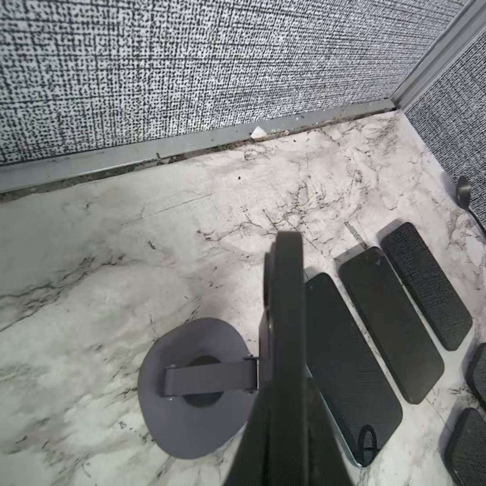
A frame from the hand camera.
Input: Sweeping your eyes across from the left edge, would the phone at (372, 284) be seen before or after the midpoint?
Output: After.
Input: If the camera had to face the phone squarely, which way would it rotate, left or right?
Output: Right.
